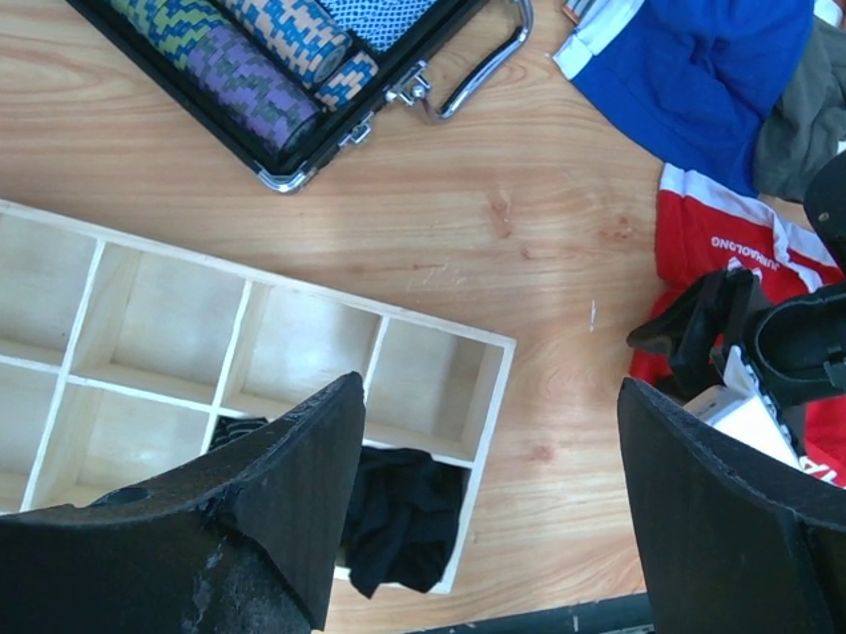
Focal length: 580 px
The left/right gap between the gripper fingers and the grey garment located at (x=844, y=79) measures 9.6in right.
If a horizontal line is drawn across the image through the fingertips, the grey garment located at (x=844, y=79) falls above it.
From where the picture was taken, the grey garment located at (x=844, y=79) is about 15.6in away.
